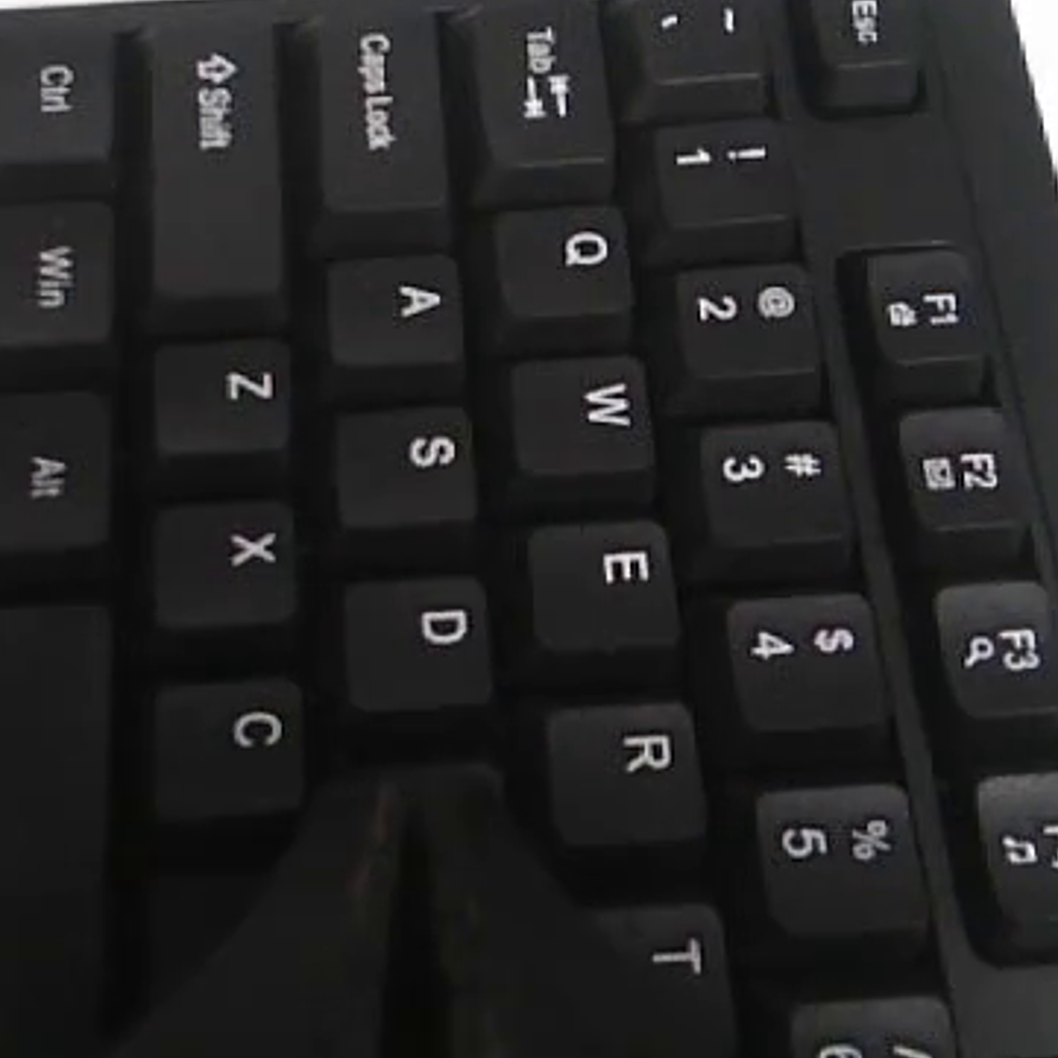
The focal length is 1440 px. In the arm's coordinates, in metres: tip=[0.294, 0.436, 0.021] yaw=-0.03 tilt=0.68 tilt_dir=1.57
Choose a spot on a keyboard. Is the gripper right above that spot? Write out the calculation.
Keyboard: pixel (564, 382)
Spot straight below the gripper: (406, 964)
Error right in the image ≈ 0.016 m
Error up in the image ≈ 0.060 m
Image right, in the arm's axes = (cos(yaw), sin(yaw)) = (cos(-0.03), sin(-0.03)) = (1.000, -0.030)
Image up, in the arm's axes = (-sin(yaw), cos(yaw)) = (0.030, 1.000)
Move = error right × image right + error up × image up = 0.016 × (1.000, -0.030) + 0.060 × (0.030, 1.000) = (0.018, 0.060) m
Goal = tip + move = (0.294, 0.436) + (0.018, 0.060) = (0.312, 0.496) m
Distance to move = √(0.018² + 0.060²) = 0.063 m
Lined up (within 0.02 m)? 0.063 ≥ 0.02, so no
